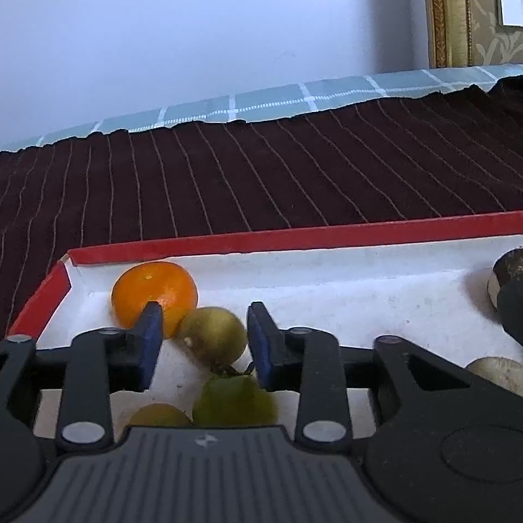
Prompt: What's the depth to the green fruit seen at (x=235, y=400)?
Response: 14 cm.

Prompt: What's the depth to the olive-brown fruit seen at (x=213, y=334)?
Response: 18 cm.

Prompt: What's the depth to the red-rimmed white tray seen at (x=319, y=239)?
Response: 20 cm.

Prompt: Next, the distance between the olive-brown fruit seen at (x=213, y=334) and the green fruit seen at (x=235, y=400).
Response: Roughly 4 cm in a straight line.

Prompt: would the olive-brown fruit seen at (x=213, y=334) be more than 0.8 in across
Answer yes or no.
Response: Yes.

